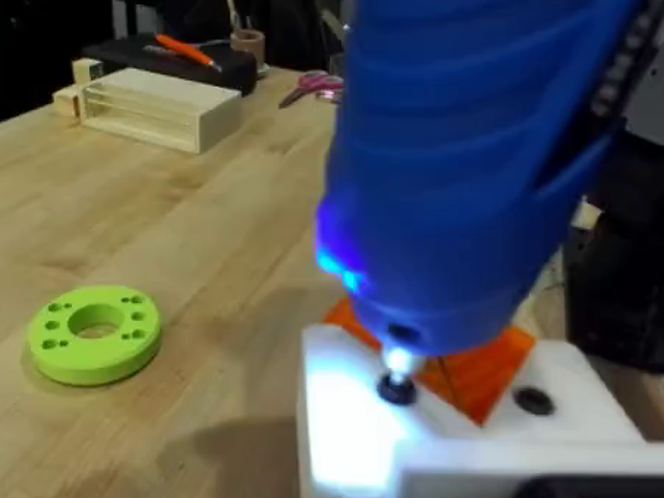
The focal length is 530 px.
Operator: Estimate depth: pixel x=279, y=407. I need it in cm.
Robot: about 34.8 cm
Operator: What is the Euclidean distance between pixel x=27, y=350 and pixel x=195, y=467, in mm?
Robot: about 155 mm
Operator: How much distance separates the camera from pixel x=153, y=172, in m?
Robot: about 0.603 m
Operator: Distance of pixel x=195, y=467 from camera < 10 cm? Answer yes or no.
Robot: no
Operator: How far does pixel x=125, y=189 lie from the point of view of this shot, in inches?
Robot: about 22.0 in
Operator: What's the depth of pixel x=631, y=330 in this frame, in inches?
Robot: about 17.6 in
